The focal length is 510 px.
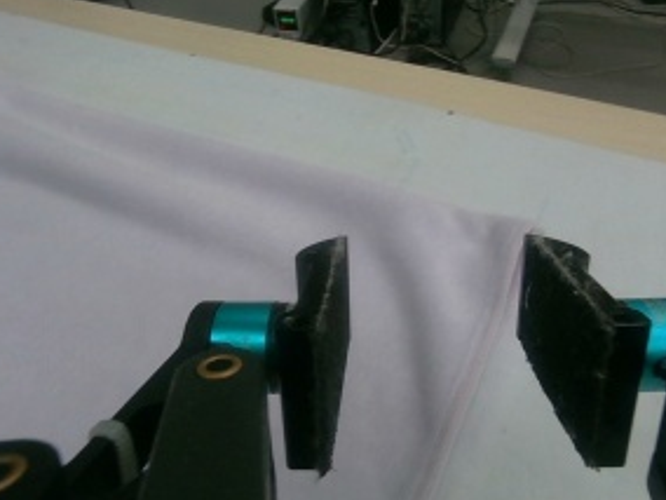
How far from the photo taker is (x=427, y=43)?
63.34 inches

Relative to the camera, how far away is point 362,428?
0.596 ft

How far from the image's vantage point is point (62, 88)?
14.56 inches

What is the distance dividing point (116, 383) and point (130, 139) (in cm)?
16.6

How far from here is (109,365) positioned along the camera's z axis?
21.4 cm

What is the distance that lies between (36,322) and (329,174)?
152 mm

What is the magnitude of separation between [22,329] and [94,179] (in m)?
0.098

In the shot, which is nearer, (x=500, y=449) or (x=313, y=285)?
(x=313, y=285)

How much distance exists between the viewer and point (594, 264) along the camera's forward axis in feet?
0.706

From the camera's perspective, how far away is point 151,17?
0.465 m

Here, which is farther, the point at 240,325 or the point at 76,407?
the point at 76,407

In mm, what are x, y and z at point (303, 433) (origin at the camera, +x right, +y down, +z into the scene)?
(-4, 27, 75)

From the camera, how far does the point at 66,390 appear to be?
20.9 cm

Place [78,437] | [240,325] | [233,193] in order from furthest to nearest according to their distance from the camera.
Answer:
[233,193], [78,437], [240,325]

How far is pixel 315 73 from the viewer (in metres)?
0.371

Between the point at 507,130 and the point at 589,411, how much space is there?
0.784 feet

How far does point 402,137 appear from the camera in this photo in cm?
29.0

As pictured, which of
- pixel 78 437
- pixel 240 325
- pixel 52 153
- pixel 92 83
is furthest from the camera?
pixel 92 83

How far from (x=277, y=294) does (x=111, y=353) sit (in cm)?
7.1

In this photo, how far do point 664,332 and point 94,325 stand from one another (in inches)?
8.63

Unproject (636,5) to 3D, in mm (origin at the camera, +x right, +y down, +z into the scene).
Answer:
(1044, -842, 1663)

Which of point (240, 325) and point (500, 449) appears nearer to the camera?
point (240, 325)

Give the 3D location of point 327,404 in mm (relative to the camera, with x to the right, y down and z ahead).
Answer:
(-1, 23, 76)
